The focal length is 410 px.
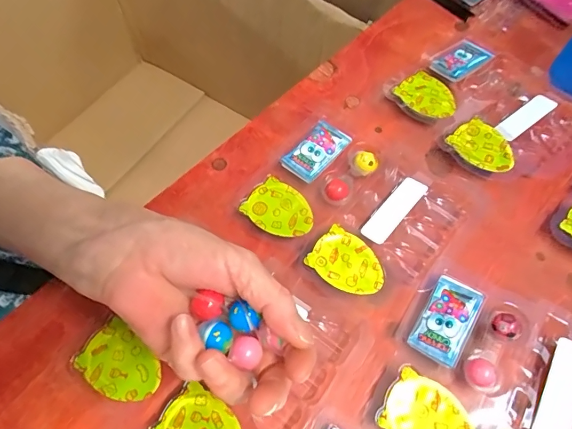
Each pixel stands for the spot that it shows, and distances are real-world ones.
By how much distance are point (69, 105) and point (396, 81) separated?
2.700ft

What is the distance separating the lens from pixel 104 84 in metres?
0.910

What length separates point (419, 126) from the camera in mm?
352

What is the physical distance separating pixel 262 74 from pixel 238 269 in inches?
21.83

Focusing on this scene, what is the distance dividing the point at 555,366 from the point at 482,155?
0.163 meters

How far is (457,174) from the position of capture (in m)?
0.325

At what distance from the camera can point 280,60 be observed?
2.116 ft

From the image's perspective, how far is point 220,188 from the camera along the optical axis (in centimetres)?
32.9

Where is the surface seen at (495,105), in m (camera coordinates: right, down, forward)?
(0.195, -0.101, 0.374)

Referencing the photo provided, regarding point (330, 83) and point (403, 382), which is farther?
point (330, 83)

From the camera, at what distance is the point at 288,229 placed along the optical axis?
0.290 meters

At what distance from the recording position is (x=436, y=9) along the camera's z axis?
43.8 cm

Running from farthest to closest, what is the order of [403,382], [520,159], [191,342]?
1. [520,159]
2. [403,382]
3. [191,342]

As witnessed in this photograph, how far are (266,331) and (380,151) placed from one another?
198 millimetres

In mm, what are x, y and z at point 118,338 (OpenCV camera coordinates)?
(-104, 77, 255)

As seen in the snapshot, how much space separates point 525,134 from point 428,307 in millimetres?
192

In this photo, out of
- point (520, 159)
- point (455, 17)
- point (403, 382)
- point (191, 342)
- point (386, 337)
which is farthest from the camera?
point (455, 17)

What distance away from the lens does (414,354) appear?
0.268 m

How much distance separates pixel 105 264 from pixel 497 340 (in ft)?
0.797

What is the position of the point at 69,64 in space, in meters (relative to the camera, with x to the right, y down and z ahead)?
(-0.454, -0.316, 0.867)

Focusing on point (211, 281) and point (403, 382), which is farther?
point (403, 382)

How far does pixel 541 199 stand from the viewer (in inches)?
12.74

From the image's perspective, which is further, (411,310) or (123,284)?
(411,310)
